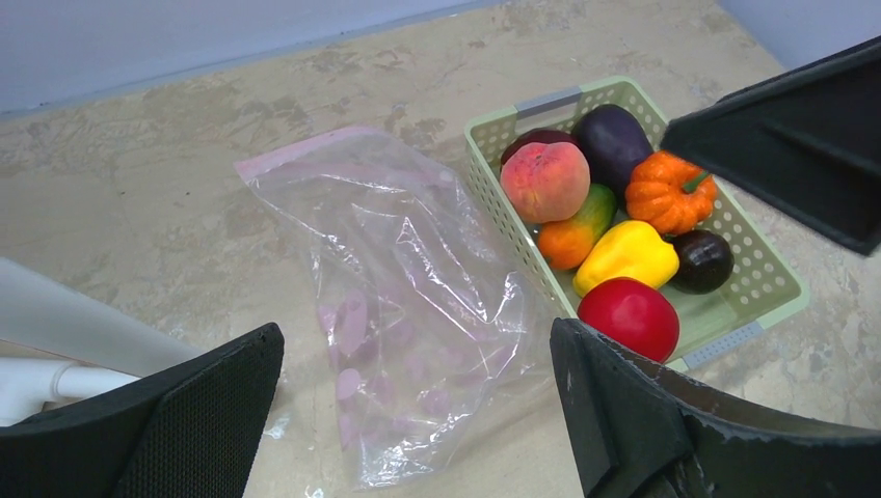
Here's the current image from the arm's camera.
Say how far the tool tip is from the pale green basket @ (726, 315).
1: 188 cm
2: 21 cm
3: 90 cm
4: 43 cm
4
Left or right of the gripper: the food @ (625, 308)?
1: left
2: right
2
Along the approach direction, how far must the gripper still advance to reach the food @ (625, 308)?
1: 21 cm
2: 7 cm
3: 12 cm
3
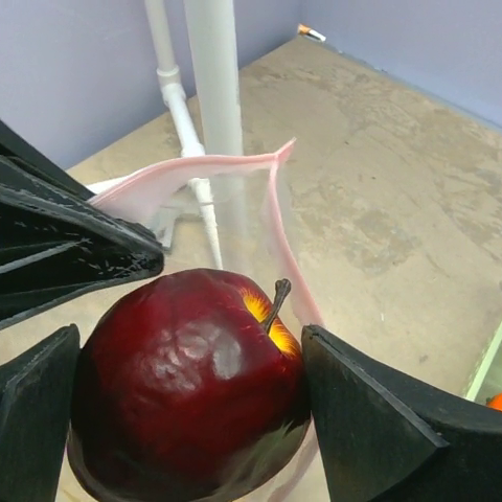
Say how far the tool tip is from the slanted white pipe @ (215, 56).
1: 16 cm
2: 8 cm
1
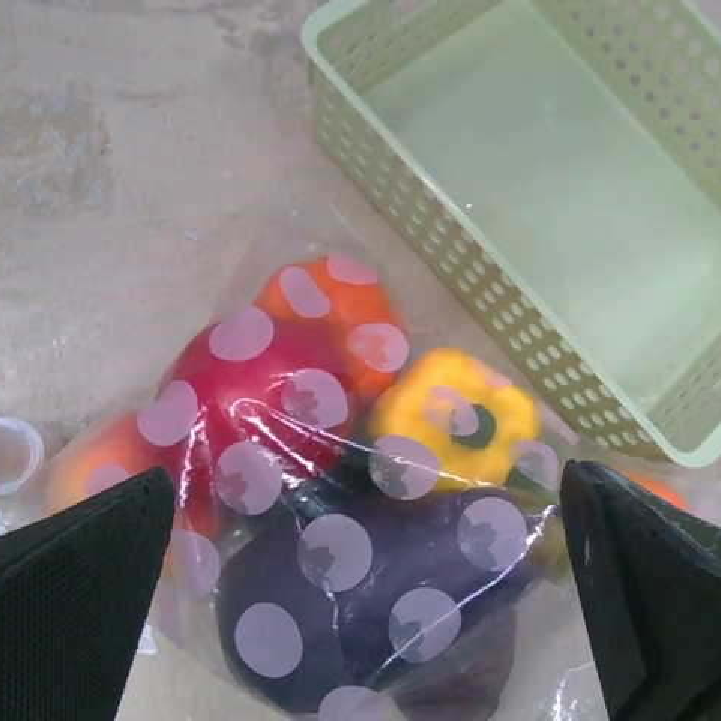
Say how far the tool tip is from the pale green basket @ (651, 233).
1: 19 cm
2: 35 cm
2
